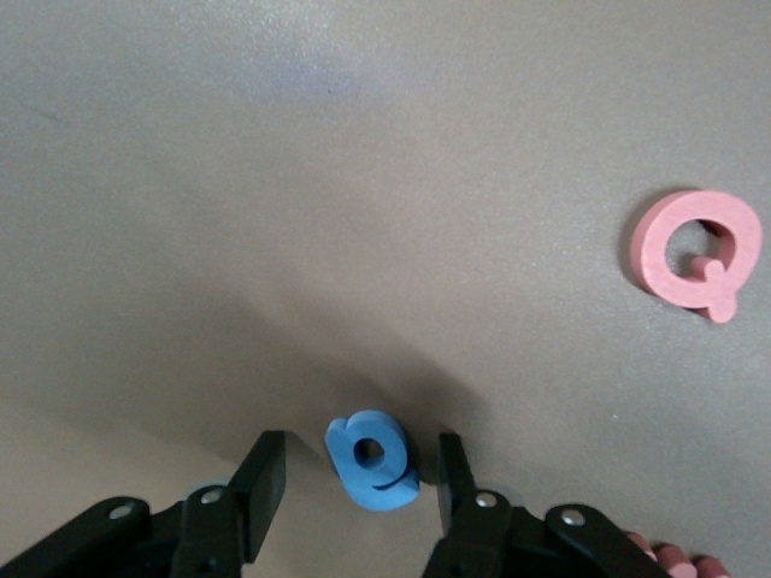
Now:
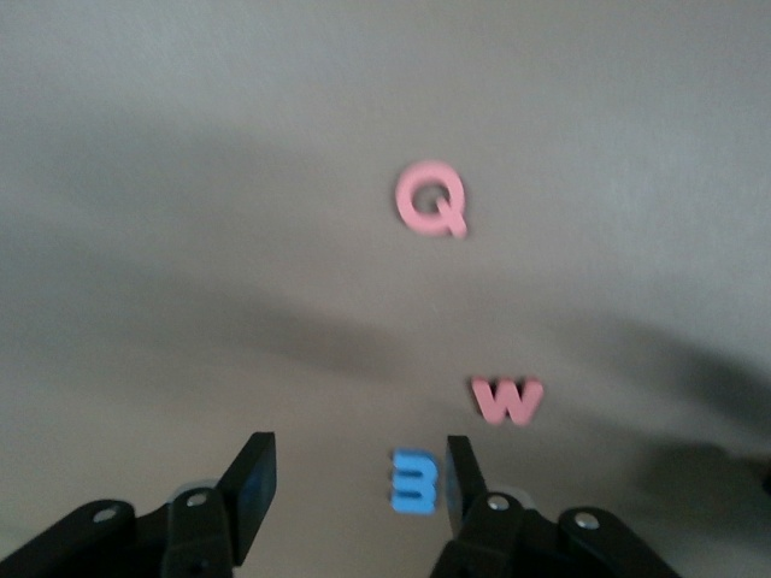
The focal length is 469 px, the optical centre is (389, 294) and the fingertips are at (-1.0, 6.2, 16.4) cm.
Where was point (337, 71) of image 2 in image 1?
out of view
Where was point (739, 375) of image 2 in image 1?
out of view
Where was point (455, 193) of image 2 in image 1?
[744, 246]
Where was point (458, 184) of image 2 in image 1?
[753, 233]
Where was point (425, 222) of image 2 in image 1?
[674, 284]
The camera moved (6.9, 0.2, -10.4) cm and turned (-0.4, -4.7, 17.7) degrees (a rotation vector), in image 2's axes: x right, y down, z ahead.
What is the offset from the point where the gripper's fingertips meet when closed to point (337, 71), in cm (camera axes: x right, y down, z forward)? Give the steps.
Match in image 1: out of view, so can't triangulate
Estimated depth: about 21.5 cm
Right of the camera = (x - centre x) * depth / focal length = (337 - 389) * 21.5 / 469 = -2.4 cm
Down from the camera = (y - centre y) * depth / focal length = (71 - 294) * 21.5 / 469 = -10.2 cm
From the fingertips = (right, down, depth) - fingertips = (-2.4, -10.2, 21.5) - (-1.0, 6.2, 16.4) = (-1.4, -16.4, 5.1) cm
Between the fingers? no
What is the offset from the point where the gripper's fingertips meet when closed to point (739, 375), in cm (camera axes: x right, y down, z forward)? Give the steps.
Match in image 1: out of view, so can't triangulate
Estimated depth: about 24.1 cm
Right of the camera: about 18.2 cm
Down from the camera: about 4.2 cm
From the fingertips = (right, down, depth) - fingertips = (18.2, 4.2, 24.1) - (-1.0, 6.2, 16.4) = (19.2, -2.0, 7.7) cm
Between the fingers? no
